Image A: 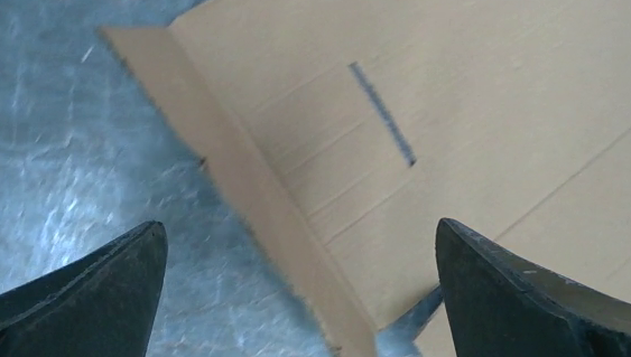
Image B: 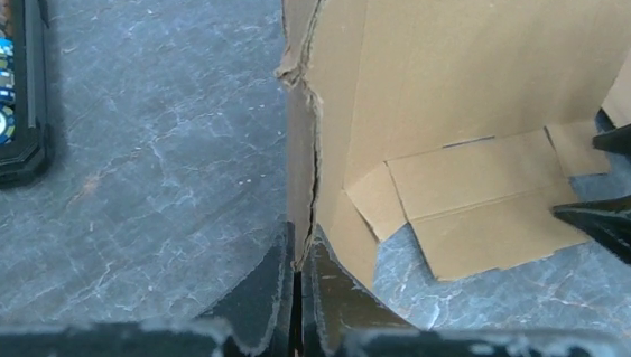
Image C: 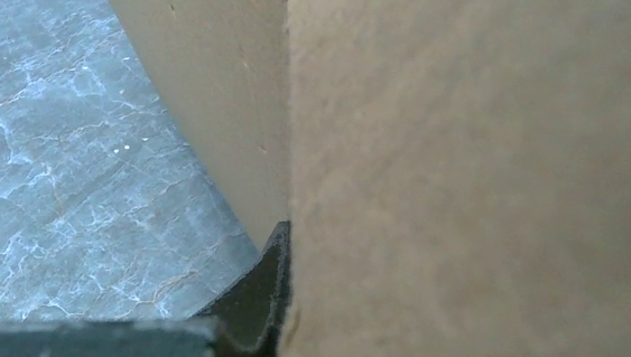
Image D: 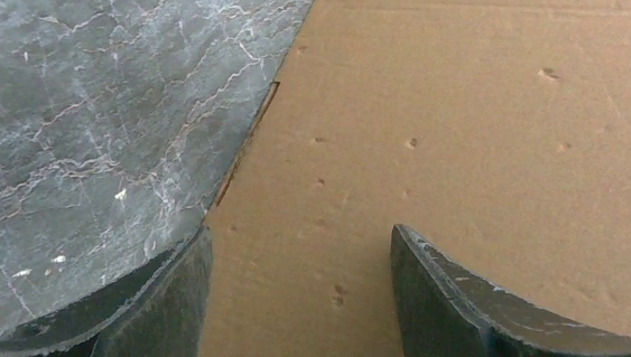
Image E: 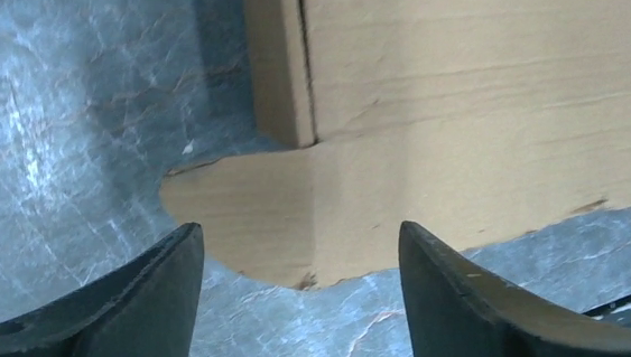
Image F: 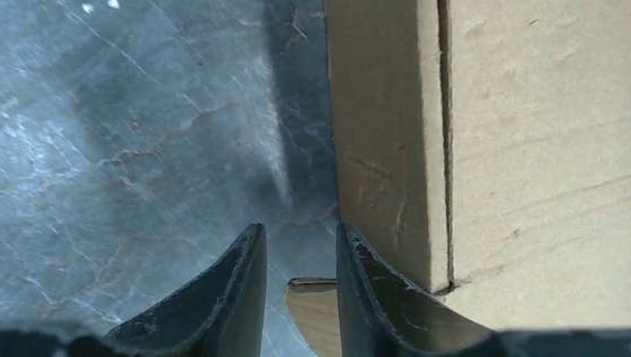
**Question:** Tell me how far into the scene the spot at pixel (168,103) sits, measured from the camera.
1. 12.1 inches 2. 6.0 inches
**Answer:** 2

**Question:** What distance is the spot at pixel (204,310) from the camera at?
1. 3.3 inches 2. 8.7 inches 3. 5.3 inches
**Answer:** 1

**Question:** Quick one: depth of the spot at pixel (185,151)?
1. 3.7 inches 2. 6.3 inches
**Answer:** 2

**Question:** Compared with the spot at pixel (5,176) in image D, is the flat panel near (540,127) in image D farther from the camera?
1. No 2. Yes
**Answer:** 2

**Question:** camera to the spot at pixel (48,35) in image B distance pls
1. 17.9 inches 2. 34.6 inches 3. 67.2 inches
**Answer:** 1

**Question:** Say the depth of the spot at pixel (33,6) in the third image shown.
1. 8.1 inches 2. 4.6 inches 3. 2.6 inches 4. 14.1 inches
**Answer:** 4

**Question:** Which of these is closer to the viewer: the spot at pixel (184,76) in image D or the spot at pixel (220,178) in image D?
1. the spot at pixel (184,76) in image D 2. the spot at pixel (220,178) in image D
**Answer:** 1

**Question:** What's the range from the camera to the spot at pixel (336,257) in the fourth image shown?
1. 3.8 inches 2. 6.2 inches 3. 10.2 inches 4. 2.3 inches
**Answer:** 2

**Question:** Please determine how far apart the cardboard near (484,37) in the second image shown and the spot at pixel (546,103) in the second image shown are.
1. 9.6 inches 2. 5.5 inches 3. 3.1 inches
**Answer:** 2

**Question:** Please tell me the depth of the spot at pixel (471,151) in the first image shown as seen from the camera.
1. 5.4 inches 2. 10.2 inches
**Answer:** 2

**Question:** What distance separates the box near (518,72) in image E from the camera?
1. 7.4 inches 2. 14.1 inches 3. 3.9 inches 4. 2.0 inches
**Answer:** 1

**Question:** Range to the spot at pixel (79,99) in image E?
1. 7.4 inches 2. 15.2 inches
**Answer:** 1

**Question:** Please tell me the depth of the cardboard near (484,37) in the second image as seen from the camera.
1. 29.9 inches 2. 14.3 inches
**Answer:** 2

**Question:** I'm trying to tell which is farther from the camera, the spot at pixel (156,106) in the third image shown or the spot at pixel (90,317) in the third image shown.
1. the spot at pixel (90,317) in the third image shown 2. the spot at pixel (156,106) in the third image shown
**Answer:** 2

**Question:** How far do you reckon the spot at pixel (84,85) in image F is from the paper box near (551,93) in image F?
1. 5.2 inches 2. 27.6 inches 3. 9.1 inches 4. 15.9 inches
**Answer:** 1

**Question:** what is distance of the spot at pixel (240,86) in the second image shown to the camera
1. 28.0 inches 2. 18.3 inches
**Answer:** 2

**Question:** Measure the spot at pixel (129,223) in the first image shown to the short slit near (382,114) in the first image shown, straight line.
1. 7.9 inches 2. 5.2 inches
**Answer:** 2

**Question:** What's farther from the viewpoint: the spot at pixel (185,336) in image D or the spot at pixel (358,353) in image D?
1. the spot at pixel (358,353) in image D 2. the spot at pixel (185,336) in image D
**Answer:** 1

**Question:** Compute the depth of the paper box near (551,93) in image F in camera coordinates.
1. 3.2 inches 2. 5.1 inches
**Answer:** 2

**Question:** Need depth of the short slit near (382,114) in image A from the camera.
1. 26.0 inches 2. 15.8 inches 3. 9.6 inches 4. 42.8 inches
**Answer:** 3

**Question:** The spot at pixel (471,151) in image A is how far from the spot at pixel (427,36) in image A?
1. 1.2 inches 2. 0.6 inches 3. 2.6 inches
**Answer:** 3

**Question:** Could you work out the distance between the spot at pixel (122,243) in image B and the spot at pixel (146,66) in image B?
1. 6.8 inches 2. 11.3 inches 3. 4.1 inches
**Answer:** 1

